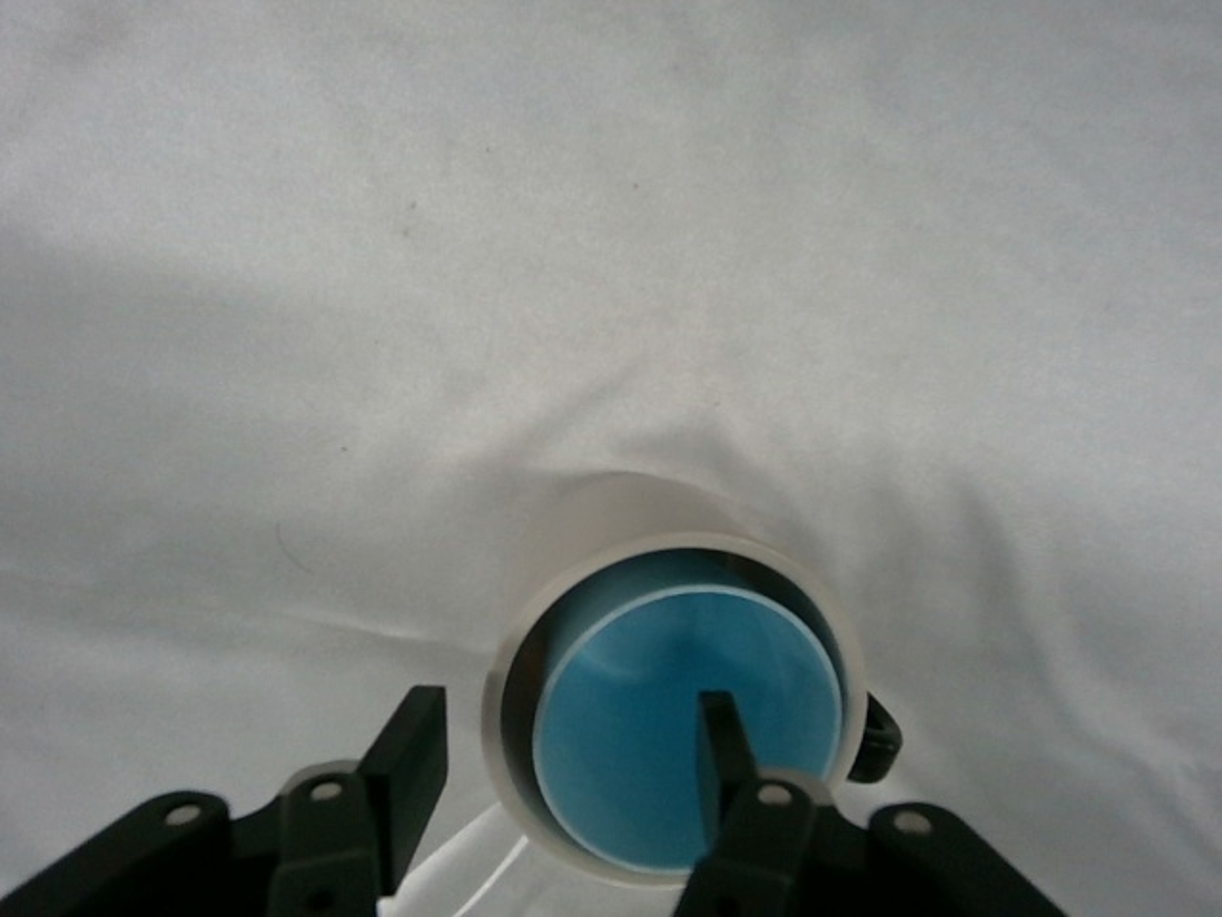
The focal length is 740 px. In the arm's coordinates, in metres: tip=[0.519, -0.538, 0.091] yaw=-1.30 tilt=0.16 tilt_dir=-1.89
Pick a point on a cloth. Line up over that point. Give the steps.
Cloth: at (363, 272)
Where the gripper would land: (566, 714)
Gap right in the picture ≈ -0.054 m
Gap up in the picture ≈ 0.109 m
Picture right, in the arm's axes = (cos(yaw), sin(yaw)) = (cos(-1.30), sin(-1.30)) = (0.267, -0.964)
Picture up, in the arm's axes = (-sin(yaw), cos(yaw)) = (0.964, 0.267)
Move = gap right * picture right + gap up * picture up = -0.054 * (0.267, -0.964) + 0.109 * (0.964, 0.267) = (0.091, 0.081) m
Goal = tip + move = (0.519, -0.538) + (0.091, 0.081) = (0.610, -0.457) m
Length of the move = sqrt(0.091^2 + 0.081^2) = 0.122 m
Lined up to begin with (within 0.02 m)? 0.122 >= 0.02, so no
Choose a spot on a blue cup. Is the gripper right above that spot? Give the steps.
Blue cup: at (659, 629)
Where the gripper would land: (566, 714)
Gap right in the picture ≈ 0.031 m
Gap up in the picture ≈ 0.001 m
Picture right, in the arm's axes = (cos(yaw), sin(yaw)) = (cos(-1.30), sin(-1.30)) = (0.267, -0.964)
Picture up, in the arm's axes = (-sin(yaw), cos(yaw)) = (0.964, 0.267)
Move = gap right * picture right + gap up * picture up = 0.031 * (0.267, -0.964) + 0.001 * (0.964, 0.267) = (0.009, -0.030) m
Goal = tip + move = (0.519, -0.538) + (0.009, -0.030) = (0.528, -0.568) m
Length of the move = sqrt(0.009^2 + (-0.030)^2) = 0.031 m
Lined up (within 0.02 m)? 0.031 >= 0.02, so no
